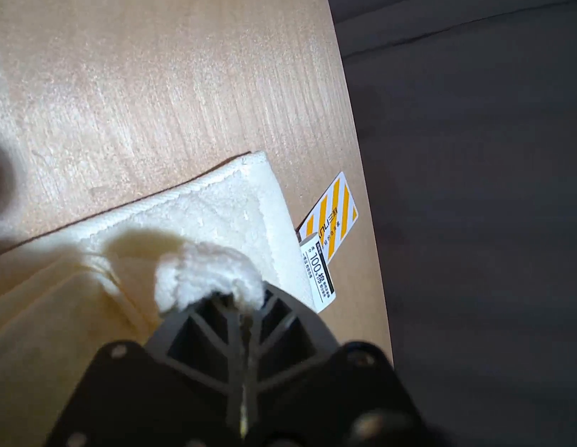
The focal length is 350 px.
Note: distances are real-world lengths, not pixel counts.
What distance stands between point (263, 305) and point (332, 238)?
0.128 meters

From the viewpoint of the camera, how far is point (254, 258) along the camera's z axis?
0.158m

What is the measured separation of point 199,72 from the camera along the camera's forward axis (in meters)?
0.143

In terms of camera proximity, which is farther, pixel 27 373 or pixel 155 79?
pixel 155 79

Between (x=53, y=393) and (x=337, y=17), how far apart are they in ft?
2.745

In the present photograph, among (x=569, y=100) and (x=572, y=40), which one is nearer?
(x=572, y=40)

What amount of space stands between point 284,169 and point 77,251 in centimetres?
11.7

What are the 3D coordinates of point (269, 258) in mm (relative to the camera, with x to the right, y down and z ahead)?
(-8, 17, 165)

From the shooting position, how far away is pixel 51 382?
0.320 ft

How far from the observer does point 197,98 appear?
0.143 m

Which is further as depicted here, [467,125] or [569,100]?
[467,125]

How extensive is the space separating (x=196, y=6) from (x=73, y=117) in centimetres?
7.8

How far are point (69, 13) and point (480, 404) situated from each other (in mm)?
1130

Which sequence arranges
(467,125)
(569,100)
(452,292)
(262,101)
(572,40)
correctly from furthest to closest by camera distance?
(452,292) → (467,125) → (569,100) → (572,40) → (262,101)

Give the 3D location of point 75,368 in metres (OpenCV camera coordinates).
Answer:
(-0.068, 0.049, 0.105)

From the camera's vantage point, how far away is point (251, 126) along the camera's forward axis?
17.1cm

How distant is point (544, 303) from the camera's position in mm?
716

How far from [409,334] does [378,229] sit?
1.004ft

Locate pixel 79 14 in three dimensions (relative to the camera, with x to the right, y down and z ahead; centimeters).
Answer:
(-7.2, -7.2, 10.1)

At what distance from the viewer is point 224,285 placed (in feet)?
0.352

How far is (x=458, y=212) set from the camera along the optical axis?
770 millimetres

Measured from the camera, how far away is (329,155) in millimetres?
228

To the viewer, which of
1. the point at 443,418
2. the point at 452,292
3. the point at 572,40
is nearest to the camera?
the point at 572,40
